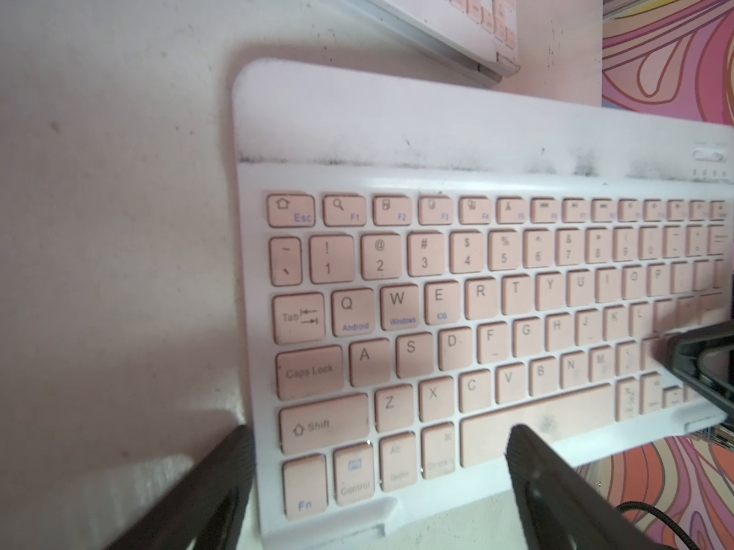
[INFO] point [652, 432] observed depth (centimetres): 15.8
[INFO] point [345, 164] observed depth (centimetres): 9.8
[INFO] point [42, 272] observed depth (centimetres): 6.6
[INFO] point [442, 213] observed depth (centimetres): 11.0
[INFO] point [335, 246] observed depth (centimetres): 9.9
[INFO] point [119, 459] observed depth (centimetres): 7.7
